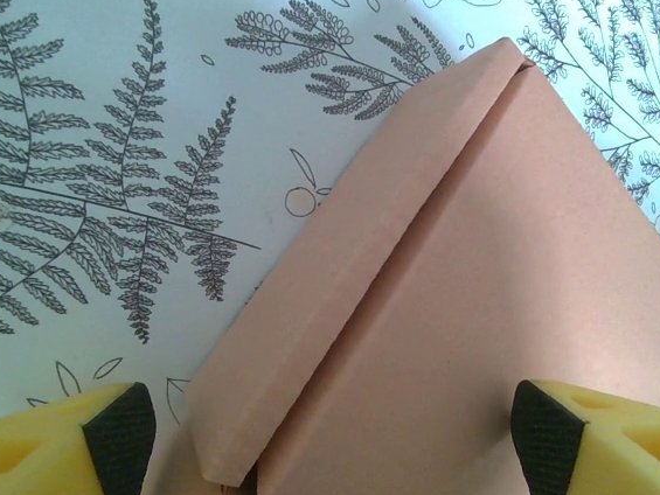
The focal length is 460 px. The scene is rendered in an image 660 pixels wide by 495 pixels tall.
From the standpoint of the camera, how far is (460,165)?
8.8cm

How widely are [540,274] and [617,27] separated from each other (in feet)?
0.410

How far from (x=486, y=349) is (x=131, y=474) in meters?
0.073

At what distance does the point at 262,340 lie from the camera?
91 mm

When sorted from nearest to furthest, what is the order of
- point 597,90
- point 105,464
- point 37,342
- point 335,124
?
point 105,464 < point 37,342 < point 335,124 < point 597,90

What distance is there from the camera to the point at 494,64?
0.294 feet

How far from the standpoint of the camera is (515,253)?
0.094 metres

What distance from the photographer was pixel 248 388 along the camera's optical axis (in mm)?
82

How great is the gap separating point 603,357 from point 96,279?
120mm

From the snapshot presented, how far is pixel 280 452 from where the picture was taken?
0.081m

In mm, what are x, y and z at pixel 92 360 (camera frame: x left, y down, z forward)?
(54, 25, 102)

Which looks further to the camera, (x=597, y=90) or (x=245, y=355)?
(x=597, y=90)

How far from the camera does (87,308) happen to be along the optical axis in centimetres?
10.0

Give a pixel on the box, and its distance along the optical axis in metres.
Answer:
(471, 305), 0.091 metres

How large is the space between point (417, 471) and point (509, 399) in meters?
0.025

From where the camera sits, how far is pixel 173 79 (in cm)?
10.3

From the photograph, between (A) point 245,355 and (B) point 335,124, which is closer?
(A) point 245,355

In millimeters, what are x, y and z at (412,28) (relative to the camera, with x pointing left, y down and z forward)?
(-24, -63, 128)
